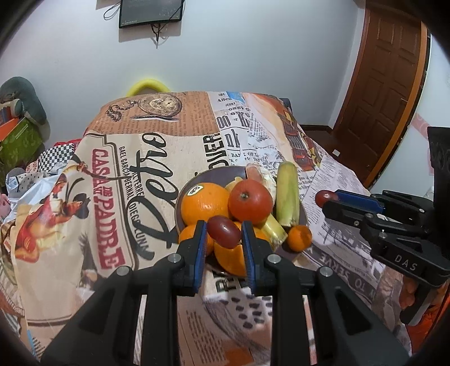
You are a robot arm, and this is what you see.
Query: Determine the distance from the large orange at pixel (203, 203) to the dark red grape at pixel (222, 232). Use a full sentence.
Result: distance from the large orange to the dark red grape is roughly 0.082 m
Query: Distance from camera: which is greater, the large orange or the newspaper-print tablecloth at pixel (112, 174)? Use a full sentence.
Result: Between the large orange and the newspaper-print tablecloth, the more distant from the lens is the newspaper-print tablecloth.
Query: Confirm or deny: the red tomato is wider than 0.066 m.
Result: no
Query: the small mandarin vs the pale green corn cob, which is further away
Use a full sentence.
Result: Checking the small mandarin against the pale green corn cob, the farther from the camera turns out to be the pale green corn cob.
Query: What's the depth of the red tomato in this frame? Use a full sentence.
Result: The scene depth at the red tomato is 0.173 m.
